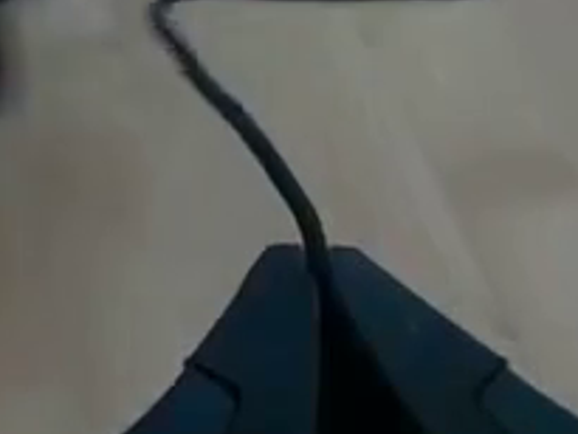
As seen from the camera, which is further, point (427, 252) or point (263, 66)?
point (263, 66)

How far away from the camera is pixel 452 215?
0.963 ft

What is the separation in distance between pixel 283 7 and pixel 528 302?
0.146m

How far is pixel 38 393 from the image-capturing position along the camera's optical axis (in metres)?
0.267

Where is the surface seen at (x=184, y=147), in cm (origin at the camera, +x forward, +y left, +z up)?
(31.3, 3.6, 2.4)

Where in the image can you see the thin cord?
(303, 215)

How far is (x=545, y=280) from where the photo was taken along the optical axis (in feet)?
0.919

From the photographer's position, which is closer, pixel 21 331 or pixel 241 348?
pixel 241 348

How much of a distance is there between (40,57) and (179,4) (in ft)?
0.189

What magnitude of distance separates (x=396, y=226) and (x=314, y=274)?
196 mm

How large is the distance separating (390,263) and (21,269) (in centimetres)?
11.6

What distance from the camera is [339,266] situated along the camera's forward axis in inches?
3.98

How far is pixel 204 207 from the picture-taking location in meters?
0.299

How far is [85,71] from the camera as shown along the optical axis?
33.4cm

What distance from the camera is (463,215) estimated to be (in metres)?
0.294

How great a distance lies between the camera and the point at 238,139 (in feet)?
1.028

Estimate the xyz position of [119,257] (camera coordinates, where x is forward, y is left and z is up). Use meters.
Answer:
(0.290, 0.054, -0.013)
